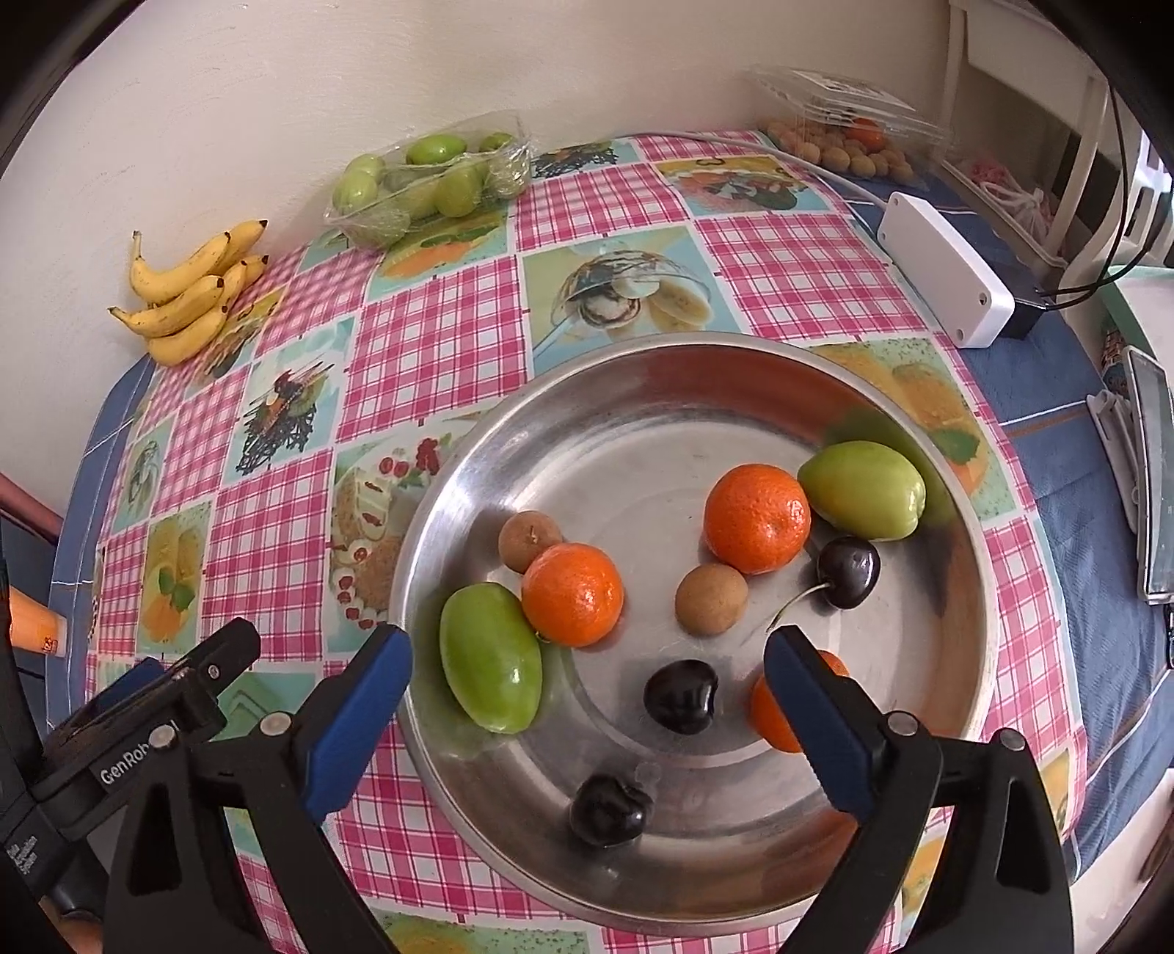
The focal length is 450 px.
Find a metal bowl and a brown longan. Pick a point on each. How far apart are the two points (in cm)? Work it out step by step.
Metal bowl: pixel (617, 442), depth ≈ 19.8 cm
Brown longan: pixel (527, 531), depth ≈ 16.9 cm
Difference in the image plane ≈ 5.2 cm
Depth difference = 19.8 − 16.9 = 2.9 cm
Total distance = √(difference in the image plane² + depth difference²) = √(5.2² + 2.9²) = 6.0 cm
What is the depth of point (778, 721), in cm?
12.3
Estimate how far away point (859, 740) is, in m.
0.061
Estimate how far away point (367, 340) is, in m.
0.267
